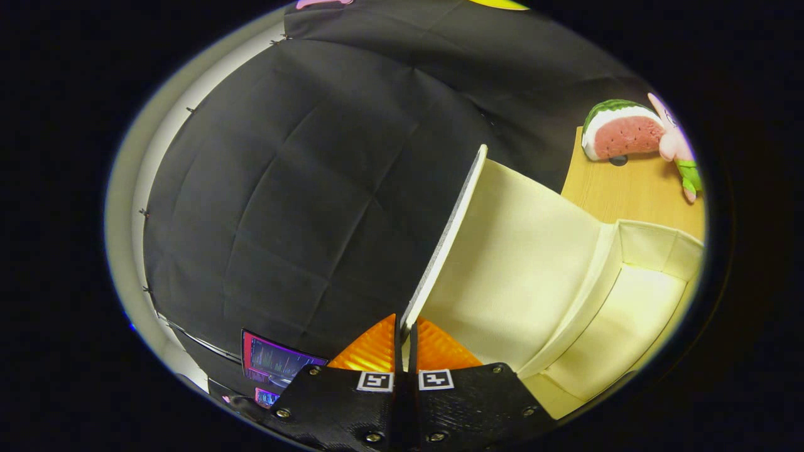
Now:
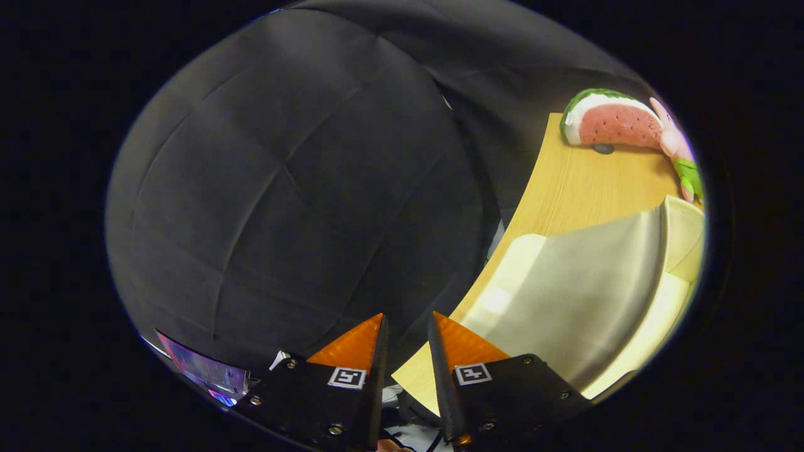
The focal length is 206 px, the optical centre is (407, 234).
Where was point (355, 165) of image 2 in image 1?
[428, 192]
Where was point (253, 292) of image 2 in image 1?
[349, 294]
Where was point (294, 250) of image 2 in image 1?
[385, 260]
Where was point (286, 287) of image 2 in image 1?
[377, 289]
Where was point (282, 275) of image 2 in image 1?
[376, 279]
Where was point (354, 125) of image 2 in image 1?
[421, 160]
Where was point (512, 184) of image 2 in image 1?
hidden
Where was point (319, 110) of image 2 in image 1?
[391, 150]
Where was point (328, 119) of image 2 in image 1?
[400, 157]
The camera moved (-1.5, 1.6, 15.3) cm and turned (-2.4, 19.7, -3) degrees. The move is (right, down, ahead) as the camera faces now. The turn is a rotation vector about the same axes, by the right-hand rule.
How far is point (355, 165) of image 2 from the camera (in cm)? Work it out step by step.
Match in image 1: (428, 192)
Lens distortion: too large to triangulate
Depth ≈ 51.1 cm
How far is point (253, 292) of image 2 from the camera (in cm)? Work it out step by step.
Match in image 1: (349, 294)
Lens distortion: too large to triangulate
Depth ≈ 41.5 cm
